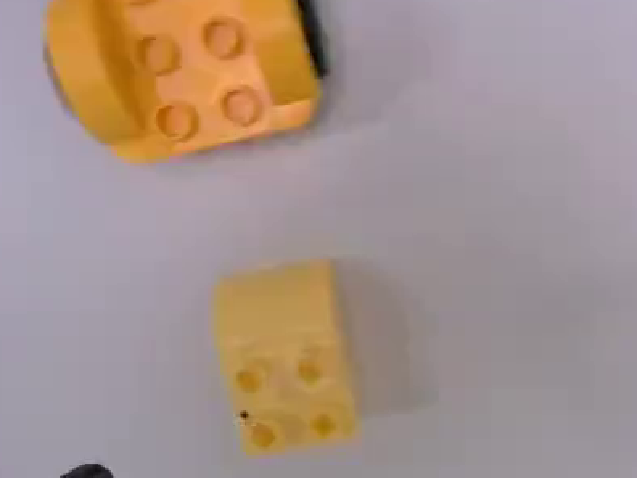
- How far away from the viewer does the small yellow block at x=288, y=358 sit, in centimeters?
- 16.0 cm.
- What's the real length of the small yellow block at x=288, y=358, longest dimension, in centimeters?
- 4.8 cm.
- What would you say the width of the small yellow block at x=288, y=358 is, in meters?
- 0.032 m.
